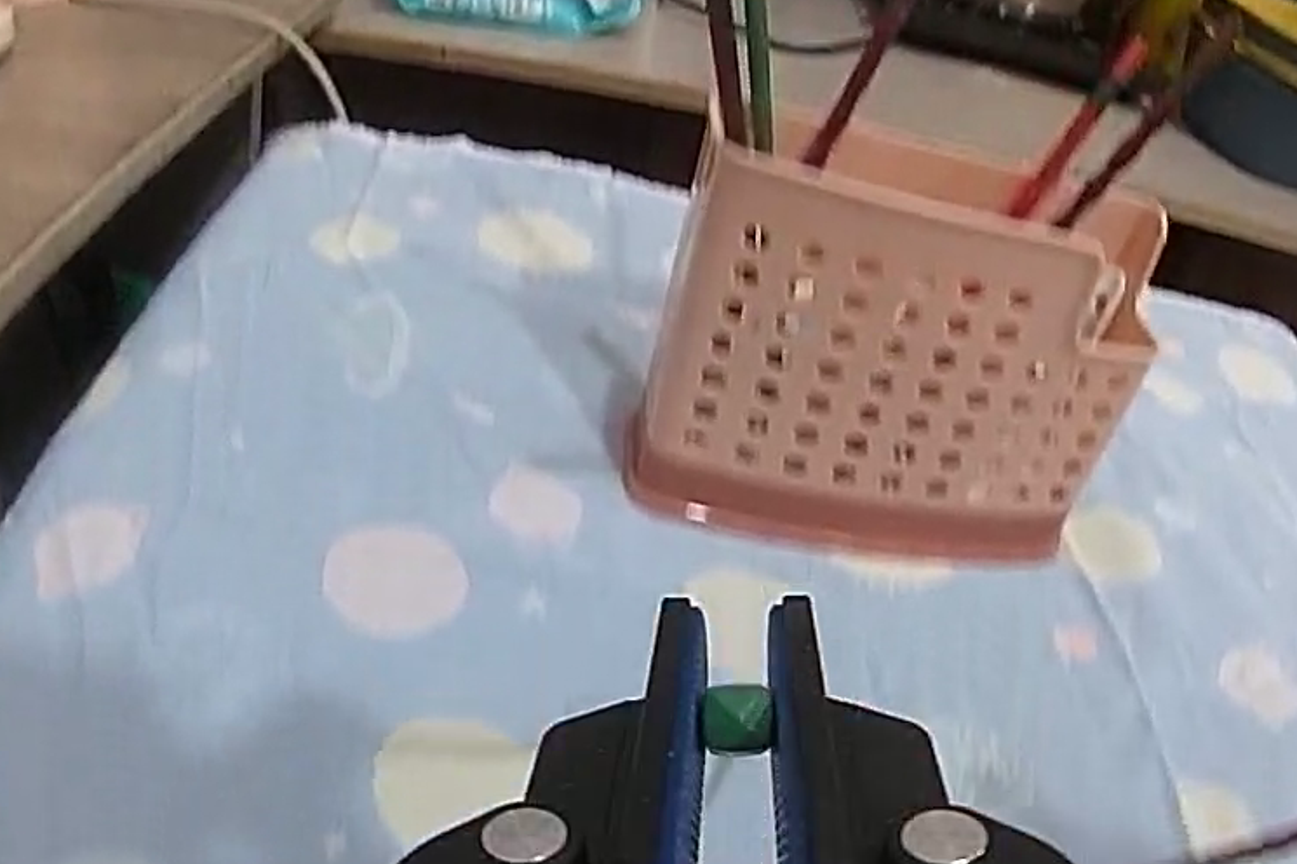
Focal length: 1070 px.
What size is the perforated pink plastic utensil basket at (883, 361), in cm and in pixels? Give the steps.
Physical span ≈ 15.8 cm
Opposite edges: (853, 549), (953, 152)
Apparent span = √((953 - 853)² + (549 - 152)²) = 409 px
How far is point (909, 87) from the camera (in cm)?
85.2
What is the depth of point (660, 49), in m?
0.797
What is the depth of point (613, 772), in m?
0.087
